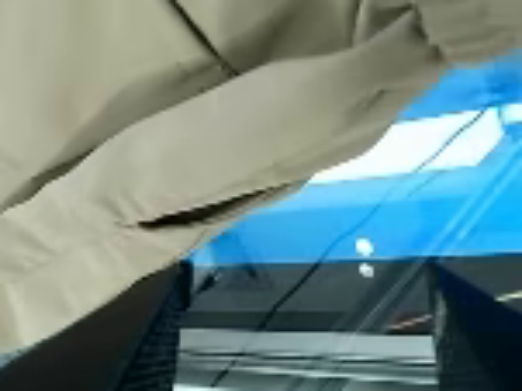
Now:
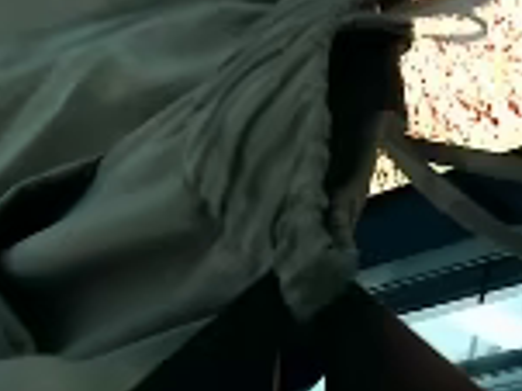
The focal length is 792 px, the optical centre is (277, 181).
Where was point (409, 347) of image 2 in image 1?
on the gripper
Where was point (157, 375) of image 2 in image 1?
on the gripper
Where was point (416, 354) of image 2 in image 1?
on the gripper
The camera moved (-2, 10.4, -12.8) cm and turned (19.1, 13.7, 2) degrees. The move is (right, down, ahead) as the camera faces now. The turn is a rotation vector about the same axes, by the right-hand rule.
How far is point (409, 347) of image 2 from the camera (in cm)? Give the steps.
In image 1: it moves with the camera, so can't triangulate
Estimated depth ≈ 12.3 cm
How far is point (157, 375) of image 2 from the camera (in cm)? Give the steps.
In image 1: it moves with the camera, so can't triangulate
Estimated depth ≈ 10.9 cm
